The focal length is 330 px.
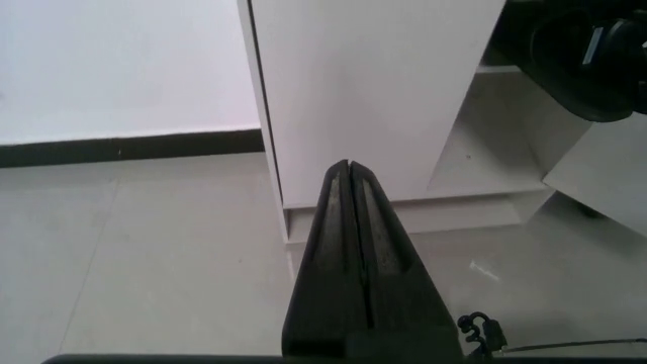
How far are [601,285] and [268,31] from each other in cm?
53.4

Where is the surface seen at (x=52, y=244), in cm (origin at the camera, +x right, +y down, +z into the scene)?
(-38.3, 8.6, 46.7)

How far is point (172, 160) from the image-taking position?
0.553 meters

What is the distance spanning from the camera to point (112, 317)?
40.9 cm

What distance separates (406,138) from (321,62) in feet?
0.372

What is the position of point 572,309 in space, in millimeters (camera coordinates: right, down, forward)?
(332, 165, 422)

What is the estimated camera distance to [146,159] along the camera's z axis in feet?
1.768

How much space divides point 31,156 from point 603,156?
0.771 metres

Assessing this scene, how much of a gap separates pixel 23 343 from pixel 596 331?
27.84 inches

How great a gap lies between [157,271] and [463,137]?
0.456m

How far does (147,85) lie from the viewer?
448 mm

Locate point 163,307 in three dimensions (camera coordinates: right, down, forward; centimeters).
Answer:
(-19.9, 15.8, 41.6)

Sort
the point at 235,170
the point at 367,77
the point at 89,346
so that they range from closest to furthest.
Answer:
the point at 367,77 < the point at 89,346 < the point at 235,170

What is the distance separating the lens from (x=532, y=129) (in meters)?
0.423

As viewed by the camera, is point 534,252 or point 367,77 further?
point 534,252

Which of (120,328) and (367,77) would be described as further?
(120,328)

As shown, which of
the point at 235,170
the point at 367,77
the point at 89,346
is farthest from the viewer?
the point at 235,170

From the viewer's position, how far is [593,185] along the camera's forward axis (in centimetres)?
35.7

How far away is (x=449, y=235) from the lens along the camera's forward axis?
1.587 ft

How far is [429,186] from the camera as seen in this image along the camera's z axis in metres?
0.399

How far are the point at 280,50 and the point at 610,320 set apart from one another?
52.0 cm

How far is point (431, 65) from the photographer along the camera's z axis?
248 millimetres

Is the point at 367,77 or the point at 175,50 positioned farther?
the point at 175,50
